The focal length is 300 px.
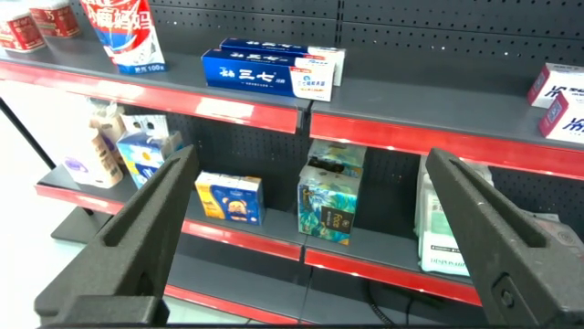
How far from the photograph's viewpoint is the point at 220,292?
3.372 feet

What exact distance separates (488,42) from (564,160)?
0.314 meters

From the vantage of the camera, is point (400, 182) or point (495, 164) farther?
point (400, 182)

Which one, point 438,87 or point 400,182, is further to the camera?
point 400,182

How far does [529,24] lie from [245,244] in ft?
2.560

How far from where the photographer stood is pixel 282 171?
37.82 inches

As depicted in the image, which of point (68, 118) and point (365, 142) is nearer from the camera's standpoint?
point (365, 142)

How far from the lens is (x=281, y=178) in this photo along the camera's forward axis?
3.084ft

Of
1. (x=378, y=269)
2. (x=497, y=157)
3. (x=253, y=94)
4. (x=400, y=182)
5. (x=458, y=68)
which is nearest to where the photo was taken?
(x=497, y=157)

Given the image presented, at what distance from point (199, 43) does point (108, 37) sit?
200 mm

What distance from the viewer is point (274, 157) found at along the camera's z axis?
3.223 ft

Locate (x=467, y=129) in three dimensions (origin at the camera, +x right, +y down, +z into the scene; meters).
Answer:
(0.258, -0.059, 0.445)

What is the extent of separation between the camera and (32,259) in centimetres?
131.7

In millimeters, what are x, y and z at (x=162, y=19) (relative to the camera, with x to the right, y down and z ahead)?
(-336, -384, 763)

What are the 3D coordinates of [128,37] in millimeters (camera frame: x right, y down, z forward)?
(-296, -236, 530)

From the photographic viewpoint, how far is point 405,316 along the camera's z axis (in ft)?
3.259

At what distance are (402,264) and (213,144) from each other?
2.263 feet

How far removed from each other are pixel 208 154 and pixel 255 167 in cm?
17.0

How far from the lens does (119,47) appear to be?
543 mm

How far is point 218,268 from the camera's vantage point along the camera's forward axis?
109.6 cm

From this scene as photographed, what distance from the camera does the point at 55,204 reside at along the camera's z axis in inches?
60.23

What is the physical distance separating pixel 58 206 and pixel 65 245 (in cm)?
26.6

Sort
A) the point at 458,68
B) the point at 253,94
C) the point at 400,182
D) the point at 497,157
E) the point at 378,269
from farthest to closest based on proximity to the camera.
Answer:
the point at 400,182 → the point at 378,269 → the point at 458,68 → the point at 253,94 → the point at 497,157
